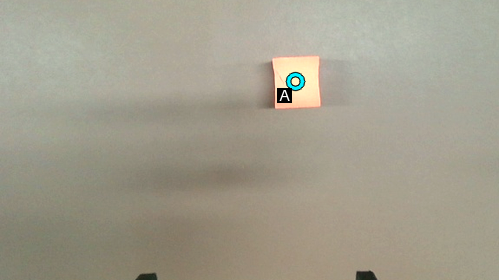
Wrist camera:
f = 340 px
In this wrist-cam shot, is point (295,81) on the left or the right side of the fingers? right
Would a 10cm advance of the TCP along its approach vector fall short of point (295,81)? yes
